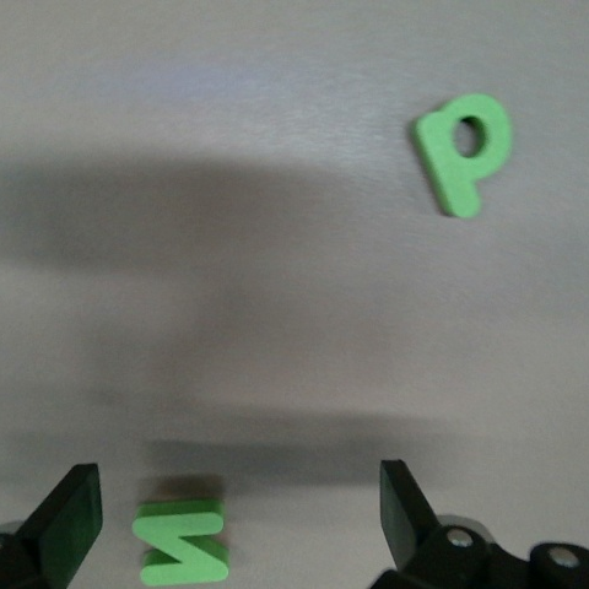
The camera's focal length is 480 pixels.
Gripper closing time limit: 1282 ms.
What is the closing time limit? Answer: 1282 ms
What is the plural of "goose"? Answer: Geese
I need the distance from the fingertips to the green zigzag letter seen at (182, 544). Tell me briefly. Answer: About 0.033 m.
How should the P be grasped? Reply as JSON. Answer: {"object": "letter P", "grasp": "pinch across the straight stem", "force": "gentle", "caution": "keep the fingertips from scraping the surface"}
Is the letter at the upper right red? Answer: No, it's green.
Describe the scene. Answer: Two flat letter shapes lie far apart on a plain, slightly shiny grey surface. Dark gripper fingers reach in from the bottom corners, and soft shadows fall across the middle.
